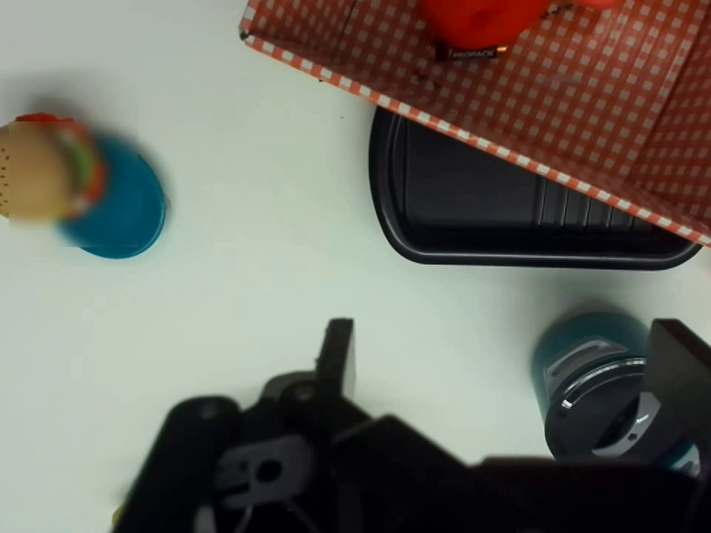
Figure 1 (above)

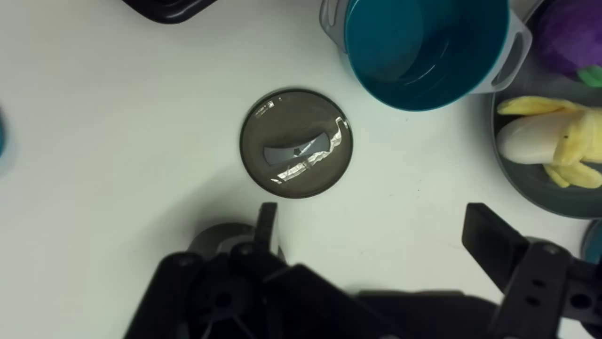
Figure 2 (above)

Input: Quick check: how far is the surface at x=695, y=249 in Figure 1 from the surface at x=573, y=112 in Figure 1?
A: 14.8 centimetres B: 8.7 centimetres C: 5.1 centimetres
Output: A: 14.8 centimetres
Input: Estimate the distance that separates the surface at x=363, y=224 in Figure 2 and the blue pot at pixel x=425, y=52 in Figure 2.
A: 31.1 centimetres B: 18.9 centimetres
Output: B: 18.9 centimetres
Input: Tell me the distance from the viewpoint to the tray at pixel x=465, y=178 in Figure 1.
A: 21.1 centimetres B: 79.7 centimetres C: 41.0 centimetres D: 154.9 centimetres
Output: C: 41.0 centimetres
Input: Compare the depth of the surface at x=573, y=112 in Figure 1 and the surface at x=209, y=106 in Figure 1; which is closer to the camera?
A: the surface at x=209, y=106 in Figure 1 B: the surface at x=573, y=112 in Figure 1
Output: B: the surface at x=573, y=112 in Figure 1
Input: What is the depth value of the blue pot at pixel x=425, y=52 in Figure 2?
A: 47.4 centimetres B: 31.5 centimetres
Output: B: 31.5 centimetres
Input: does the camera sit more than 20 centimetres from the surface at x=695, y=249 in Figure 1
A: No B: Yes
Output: B: Yes
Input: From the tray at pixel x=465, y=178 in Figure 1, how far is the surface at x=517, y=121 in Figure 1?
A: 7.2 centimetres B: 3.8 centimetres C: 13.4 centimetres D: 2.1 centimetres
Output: A: 7.2 centimetres
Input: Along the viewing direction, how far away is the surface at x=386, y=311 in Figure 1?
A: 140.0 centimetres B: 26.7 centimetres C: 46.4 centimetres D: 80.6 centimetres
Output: C: 46.4 centimetres
